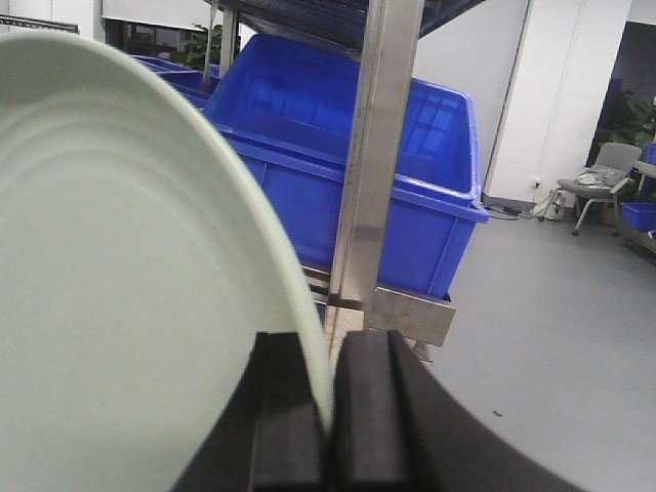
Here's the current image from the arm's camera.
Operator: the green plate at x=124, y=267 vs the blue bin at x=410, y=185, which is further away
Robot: blue bin
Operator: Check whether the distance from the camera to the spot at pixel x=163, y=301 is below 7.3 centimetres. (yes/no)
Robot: No
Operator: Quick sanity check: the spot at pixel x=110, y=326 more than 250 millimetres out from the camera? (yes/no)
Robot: No
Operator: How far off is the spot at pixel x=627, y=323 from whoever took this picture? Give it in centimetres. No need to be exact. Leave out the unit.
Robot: 281
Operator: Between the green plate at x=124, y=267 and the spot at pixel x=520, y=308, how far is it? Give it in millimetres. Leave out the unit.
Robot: 2988
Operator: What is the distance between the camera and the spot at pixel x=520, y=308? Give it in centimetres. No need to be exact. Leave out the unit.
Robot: 287
